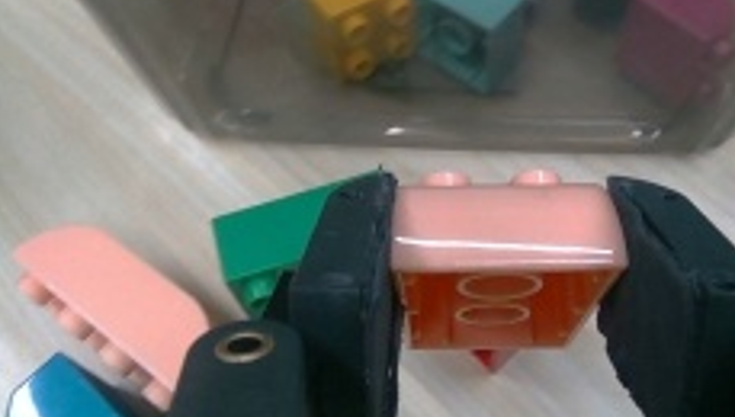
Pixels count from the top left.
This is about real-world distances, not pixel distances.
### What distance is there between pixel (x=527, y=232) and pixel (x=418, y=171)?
Around 0.135 metres.

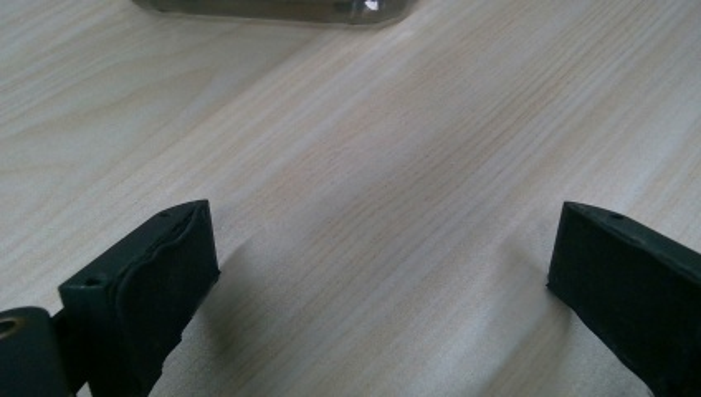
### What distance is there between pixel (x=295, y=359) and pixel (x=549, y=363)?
Around 0.065 metres.

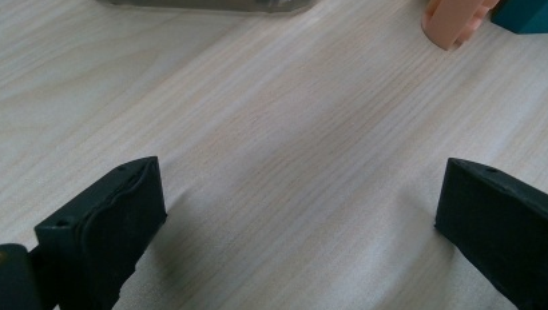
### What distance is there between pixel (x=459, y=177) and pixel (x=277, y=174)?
Around 0.057 metres.

